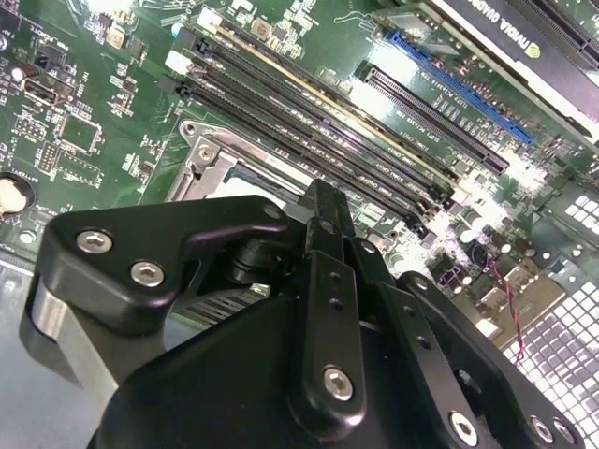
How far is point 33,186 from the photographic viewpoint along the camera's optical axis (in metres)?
0.197

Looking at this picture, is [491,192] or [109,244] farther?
[491,192]

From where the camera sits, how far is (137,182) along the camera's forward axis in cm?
19.8

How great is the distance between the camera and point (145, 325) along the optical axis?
0.069 meters

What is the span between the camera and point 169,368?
0.060 meters

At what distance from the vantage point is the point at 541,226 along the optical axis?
21.8cm

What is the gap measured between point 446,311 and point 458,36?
0.080 m

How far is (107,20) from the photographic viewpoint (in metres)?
0.161

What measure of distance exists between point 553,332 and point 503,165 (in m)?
0.095

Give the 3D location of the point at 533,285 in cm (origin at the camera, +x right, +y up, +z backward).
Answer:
(14.0, -3.8, -21.8)

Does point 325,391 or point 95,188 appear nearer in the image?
point 325,391

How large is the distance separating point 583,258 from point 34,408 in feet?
1.168

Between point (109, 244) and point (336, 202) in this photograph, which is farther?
point (336, 202)

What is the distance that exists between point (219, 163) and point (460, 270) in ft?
0.504

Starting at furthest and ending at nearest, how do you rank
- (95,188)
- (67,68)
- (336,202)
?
(95,188) → (67,68) → (336,202)

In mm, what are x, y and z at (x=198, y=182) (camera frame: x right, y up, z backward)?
(-52, 21, -193)

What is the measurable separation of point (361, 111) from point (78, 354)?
159mm

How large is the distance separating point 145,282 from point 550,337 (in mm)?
217

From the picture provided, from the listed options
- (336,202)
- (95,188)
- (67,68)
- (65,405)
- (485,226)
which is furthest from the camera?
(65,405)

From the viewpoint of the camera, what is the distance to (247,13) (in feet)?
0.533

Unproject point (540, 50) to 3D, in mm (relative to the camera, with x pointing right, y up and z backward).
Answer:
(72, 51, -109)

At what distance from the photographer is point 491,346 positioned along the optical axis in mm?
100

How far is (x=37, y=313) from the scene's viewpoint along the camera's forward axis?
0.236 feet
